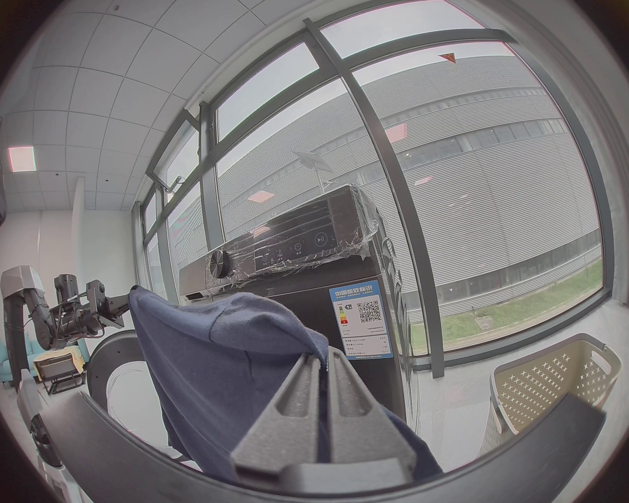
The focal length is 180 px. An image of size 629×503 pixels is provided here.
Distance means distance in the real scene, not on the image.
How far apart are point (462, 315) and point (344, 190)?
103.0 centimetres

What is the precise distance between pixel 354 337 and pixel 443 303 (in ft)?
2.890

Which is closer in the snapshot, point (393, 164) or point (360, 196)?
point (360, 196)

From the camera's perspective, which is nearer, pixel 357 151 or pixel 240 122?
pixel 357 151

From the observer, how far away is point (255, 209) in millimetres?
1355

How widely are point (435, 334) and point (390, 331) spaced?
2.442 ft

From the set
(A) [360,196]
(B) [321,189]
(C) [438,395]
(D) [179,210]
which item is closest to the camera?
(A) [360,196]

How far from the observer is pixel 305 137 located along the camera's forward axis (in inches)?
44.11

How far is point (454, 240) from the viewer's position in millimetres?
766

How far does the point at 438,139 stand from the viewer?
0.735m

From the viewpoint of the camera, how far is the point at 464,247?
0.743 meters

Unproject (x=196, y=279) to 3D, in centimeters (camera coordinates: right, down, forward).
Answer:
(-30.3, 7.2, 40.4)

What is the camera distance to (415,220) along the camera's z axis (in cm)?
72.2

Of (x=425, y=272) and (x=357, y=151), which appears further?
(x=357, y=151)

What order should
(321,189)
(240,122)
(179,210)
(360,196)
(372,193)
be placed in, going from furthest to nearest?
(179,210), (240,122), (321,189), (372,193), (360,196)

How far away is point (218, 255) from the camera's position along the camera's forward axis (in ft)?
1.094

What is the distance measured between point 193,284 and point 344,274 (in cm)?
40.9

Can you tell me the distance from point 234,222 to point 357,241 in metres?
1.492

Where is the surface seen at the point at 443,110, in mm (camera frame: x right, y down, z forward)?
(722, -805, 691)

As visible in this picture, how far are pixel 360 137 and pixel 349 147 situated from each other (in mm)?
91

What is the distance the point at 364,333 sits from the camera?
0.216 meters

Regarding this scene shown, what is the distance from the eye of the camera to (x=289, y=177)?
3.939 ft

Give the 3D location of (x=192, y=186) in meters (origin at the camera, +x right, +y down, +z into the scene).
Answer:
(-1.414, -0.759, 1.753)
